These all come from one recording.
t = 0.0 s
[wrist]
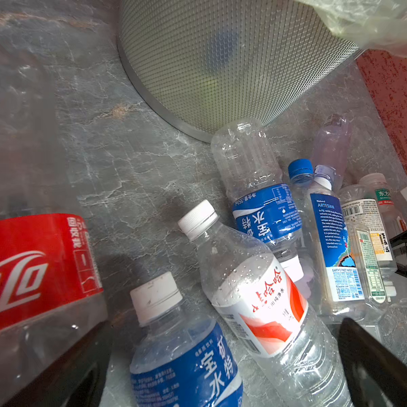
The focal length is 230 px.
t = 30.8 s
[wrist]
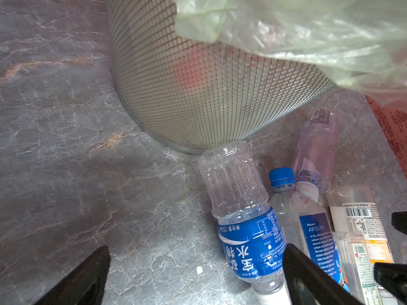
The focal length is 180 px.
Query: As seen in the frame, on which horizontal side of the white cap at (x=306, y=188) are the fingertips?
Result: Left
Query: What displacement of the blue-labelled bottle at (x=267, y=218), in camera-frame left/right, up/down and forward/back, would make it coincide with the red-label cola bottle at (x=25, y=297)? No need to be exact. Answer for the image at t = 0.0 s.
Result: Left by 131 mm; down by 27 mm; back by 109 mm
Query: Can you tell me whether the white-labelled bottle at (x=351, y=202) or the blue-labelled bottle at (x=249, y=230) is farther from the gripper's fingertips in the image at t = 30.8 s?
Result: The white-labelled bottle
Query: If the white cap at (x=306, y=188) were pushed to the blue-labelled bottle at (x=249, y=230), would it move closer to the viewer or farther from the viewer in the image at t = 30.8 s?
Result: Closer
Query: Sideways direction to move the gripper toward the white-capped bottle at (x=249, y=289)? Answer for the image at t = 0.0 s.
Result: Right
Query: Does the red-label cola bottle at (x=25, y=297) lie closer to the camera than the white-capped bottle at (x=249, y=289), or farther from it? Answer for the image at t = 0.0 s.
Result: Closer
